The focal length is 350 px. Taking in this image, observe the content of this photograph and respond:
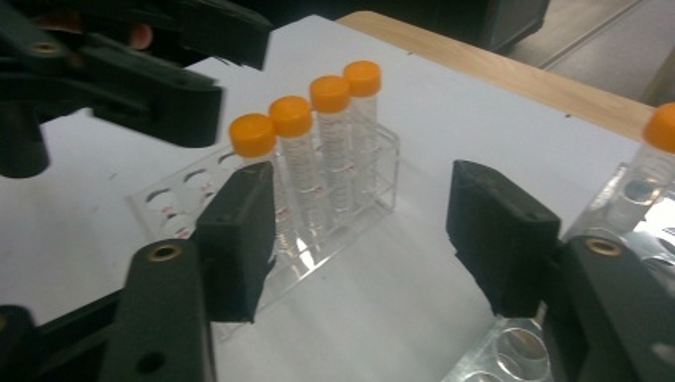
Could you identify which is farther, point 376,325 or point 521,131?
point 521,131

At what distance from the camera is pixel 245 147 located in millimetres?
157

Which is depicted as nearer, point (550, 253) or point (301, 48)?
point (550, 253)

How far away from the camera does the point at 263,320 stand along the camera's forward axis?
0.222 m

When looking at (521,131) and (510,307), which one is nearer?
(510,307)

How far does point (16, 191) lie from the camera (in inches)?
12.65

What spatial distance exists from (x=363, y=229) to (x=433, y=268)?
0.058 metres

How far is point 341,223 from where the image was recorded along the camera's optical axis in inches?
9.66

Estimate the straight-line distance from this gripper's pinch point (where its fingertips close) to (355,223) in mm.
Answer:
154

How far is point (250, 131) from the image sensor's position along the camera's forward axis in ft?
0.516

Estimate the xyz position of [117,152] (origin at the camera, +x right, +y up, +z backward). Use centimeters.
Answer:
(-22.5, 4.0, -35.1)

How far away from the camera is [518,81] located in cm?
41.8

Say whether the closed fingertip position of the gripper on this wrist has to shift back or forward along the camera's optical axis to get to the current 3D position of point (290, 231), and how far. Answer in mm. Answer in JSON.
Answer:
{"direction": "forward", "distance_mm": 95}

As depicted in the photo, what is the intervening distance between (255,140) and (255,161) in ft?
0.038

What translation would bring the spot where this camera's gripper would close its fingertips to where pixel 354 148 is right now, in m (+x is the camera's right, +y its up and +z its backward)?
(0.002, 0.033, -0.108)

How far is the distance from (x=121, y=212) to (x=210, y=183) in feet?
0.450

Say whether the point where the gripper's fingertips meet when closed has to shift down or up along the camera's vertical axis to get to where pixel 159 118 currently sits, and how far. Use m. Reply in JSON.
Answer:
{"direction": "up", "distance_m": 0.029}

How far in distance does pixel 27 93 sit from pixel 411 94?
1.113 ft

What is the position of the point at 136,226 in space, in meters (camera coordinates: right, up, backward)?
(-0.166, -0.030, -0.284)

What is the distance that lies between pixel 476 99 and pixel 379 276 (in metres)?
0.233

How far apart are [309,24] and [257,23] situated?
41.0 centimetres

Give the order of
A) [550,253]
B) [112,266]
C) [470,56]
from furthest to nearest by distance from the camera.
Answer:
1. [470,56]
2. [112,266]
3. [550,253]

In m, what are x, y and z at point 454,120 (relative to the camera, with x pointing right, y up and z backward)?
(0.117, 0.070, -0.345)

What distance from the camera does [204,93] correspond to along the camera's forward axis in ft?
0.339

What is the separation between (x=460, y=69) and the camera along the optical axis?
445 millimetres

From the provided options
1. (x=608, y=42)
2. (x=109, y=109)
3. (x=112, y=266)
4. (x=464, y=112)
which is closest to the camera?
(x=109, y=109)

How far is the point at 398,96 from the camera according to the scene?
0.380 m
